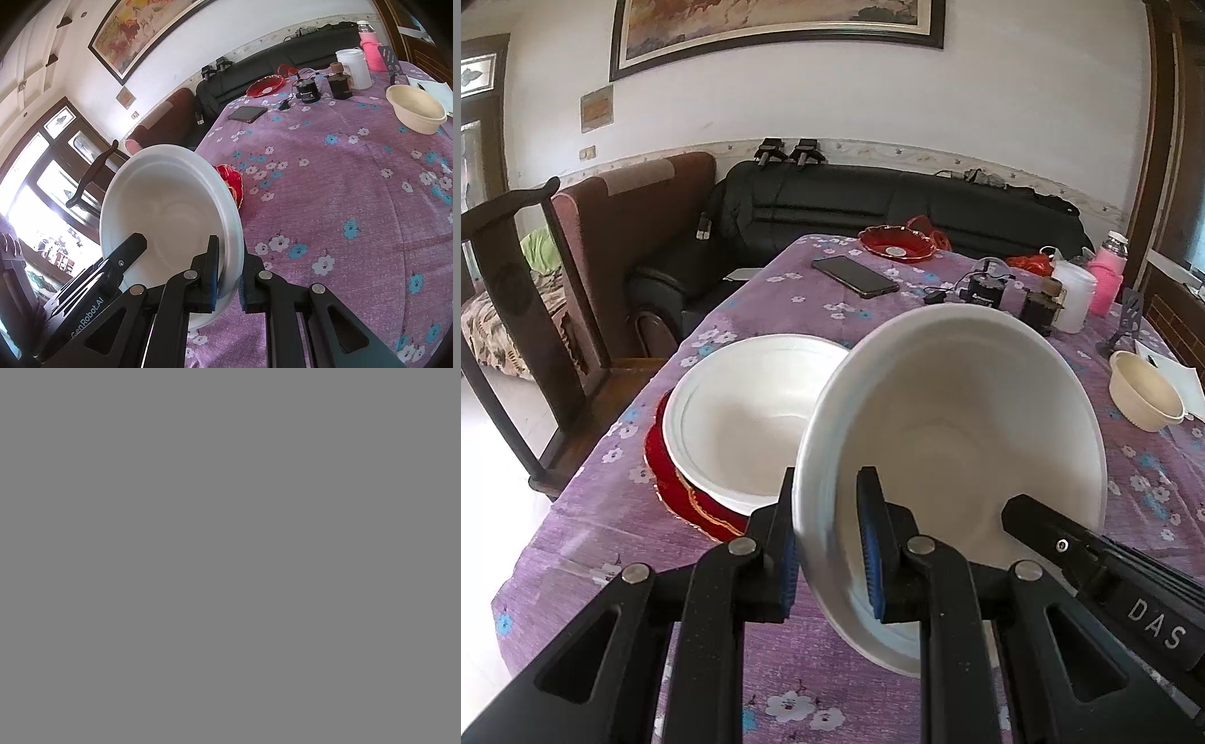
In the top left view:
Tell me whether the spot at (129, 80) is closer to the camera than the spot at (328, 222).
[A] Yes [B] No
B
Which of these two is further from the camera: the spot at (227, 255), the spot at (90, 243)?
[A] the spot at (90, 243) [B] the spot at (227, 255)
A
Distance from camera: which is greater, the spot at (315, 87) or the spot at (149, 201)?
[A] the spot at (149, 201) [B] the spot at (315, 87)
B
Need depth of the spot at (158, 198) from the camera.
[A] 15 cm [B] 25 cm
A
